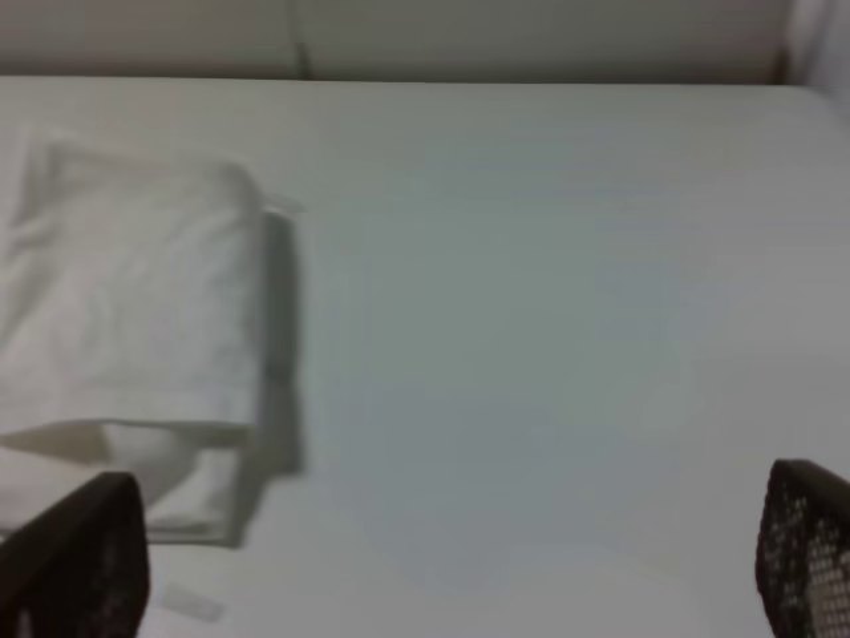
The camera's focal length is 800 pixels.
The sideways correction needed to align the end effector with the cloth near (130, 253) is 17.2 cm left.
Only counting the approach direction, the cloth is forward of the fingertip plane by 34.8 cm.
